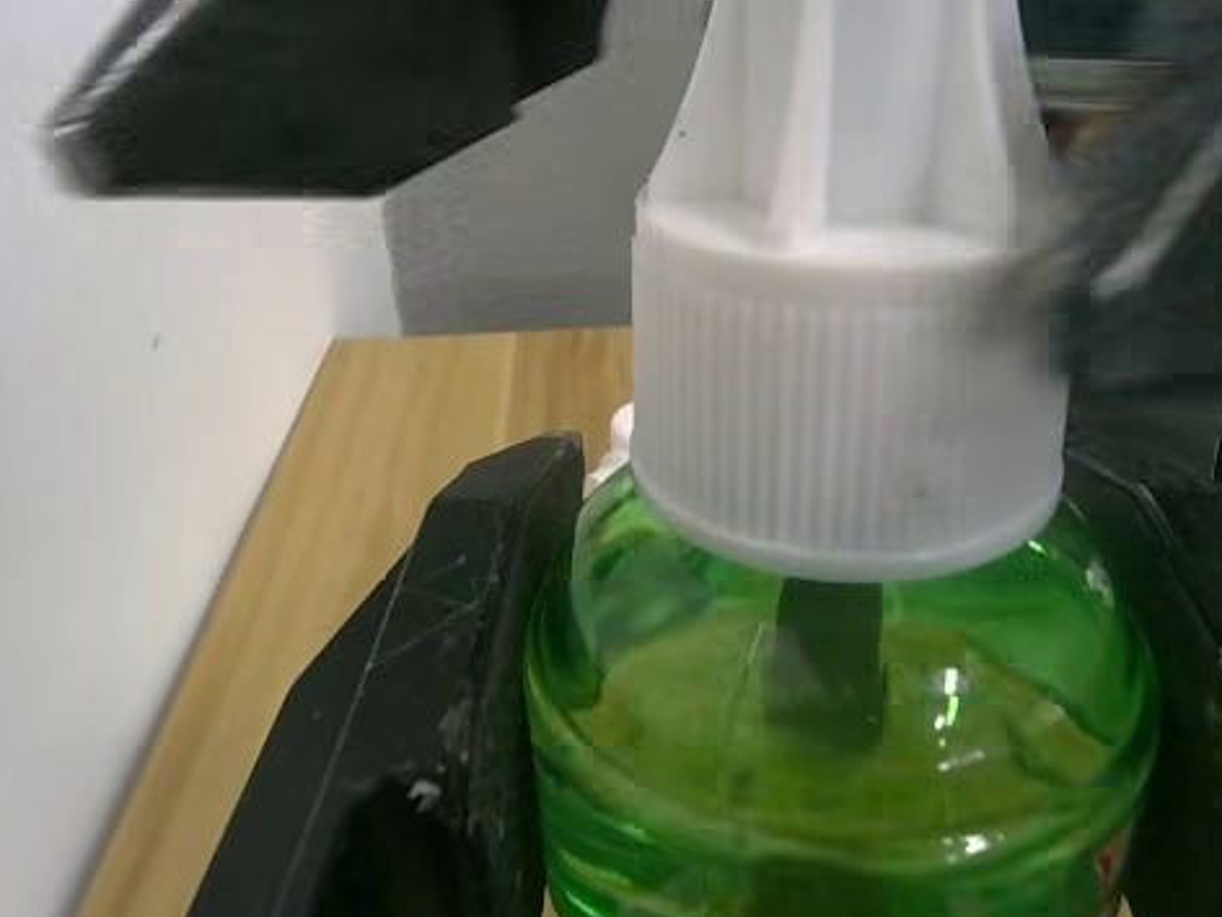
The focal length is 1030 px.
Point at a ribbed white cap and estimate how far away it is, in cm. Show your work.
Position in the image: (853, 418)
Opposite edges: (656, 165), (1044, 165)
Span in the image = 1044 - 656 = 388 px
Real span: about 2.3 cm
Distance = focal length * real span / span in the image = 1030 * 2.3 / 388 = 6.1 cm
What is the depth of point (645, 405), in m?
0.07
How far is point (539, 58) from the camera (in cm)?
11.6
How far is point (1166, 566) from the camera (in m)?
0.07
